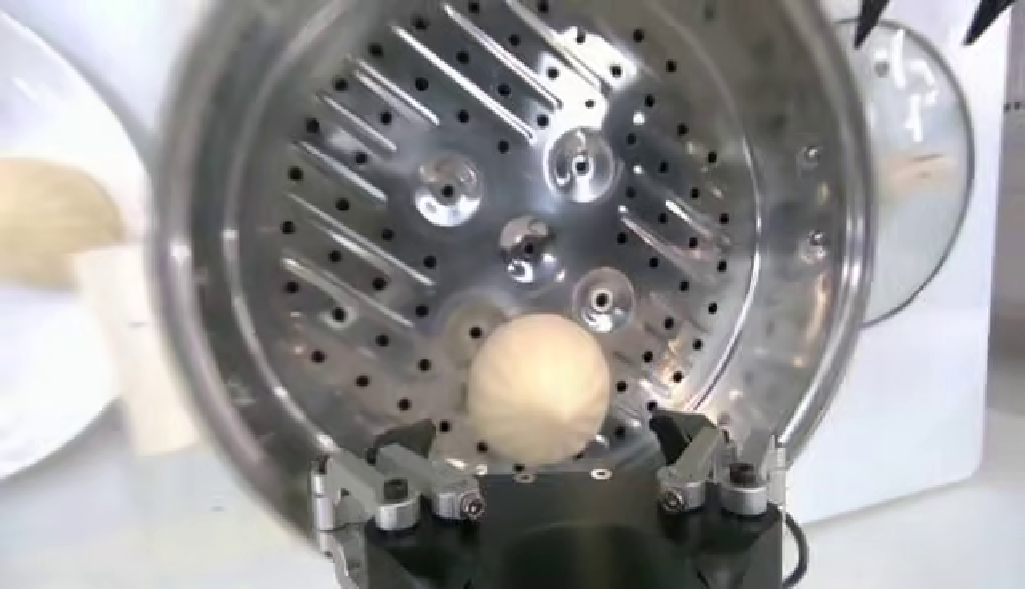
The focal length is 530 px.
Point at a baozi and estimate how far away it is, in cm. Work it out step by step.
Position in the image: (538, 388)
Endpoints: (466, 390), (610, 390)
Apparent size = 610 - 466 = 144 px
True size ≈ 7.0 cm
Distance = focal length × true size / apparent size = 530 × 7.0 / 144 = 25.8 cm
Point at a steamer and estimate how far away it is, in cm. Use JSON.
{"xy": [719, 194], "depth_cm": 30.0}
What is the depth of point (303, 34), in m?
0.223
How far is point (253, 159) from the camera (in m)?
0.229
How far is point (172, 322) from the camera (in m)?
0.178
